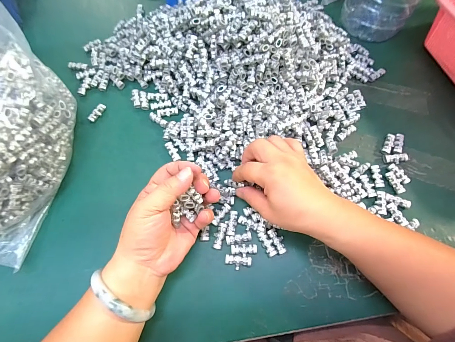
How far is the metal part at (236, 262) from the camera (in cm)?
28.6
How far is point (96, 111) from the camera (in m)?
0.362
